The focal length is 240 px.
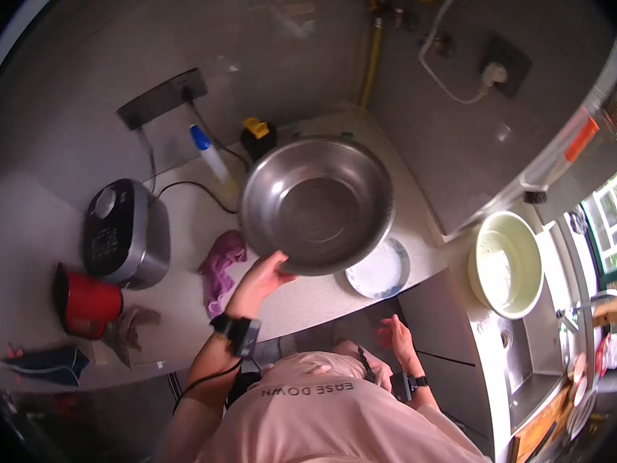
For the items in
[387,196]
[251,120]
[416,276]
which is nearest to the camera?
[387,196]

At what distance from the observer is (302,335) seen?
1199mm

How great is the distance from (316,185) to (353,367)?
0.448 m

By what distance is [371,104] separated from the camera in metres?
0.660

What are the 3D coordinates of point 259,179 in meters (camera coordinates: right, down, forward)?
(-0.114, -0.119, 0.532)

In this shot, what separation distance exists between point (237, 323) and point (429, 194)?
61.0cm

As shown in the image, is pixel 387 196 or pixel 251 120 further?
pixel 251 120

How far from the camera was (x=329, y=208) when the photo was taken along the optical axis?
1.923ft

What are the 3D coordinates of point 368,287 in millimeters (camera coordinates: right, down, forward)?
(158, 149, 597)

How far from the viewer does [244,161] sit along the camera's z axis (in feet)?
2.432

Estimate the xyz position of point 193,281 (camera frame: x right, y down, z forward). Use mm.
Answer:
(-342, 150, 638)

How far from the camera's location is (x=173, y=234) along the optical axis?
663 millimetres

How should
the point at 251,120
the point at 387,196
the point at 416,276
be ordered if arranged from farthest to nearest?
the point at 416,276 → the point at 251,120 → the point at 387,196

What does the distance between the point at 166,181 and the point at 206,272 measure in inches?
14.25

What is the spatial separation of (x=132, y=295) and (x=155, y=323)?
118 mm

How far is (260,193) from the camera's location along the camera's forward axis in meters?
0.542

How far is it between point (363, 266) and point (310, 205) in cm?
21.3

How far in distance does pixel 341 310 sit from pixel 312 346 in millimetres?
757

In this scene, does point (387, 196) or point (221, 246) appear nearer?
point (387, 196)

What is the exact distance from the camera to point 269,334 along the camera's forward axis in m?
0.572

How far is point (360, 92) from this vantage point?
25.69 inches

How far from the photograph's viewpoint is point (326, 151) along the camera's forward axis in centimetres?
47.7
